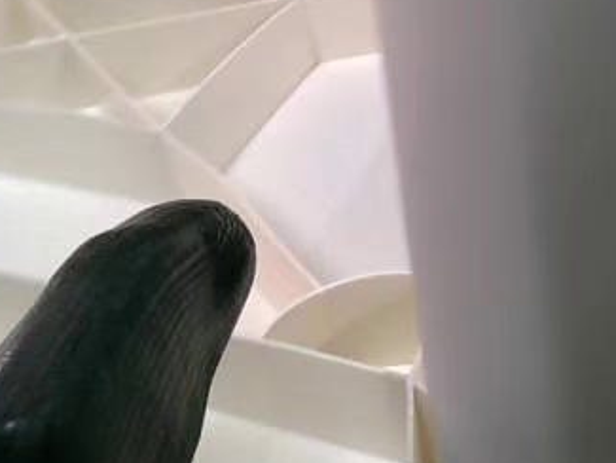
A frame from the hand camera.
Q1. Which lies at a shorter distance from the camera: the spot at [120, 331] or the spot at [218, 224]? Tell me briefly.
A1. I'd say the spot at [120, 331].

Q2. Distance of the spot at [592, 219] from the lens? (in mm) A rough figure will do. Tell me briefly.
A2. That's 56 millimeters.

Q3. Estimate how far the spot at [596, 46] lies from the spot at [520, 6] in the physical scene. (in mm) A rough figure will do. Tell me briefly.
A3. It's about 6 millimeters.

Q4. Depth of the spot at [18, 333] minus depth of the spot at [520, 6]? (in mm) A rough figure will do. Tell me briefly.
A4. The spot at [18, 333] is 25 millimeters farther back.

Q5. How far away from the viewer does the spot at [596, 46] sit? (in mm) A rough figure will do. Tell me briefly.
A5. I'd estimate 47 millimeters.

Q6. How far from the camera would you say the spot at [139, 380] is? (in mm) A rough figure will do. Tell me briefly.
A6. Maybe 71 millimeters.

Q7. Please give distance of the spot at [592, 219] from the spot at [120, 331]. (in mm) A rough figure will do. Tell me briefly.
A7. Just about 42 millimeters.

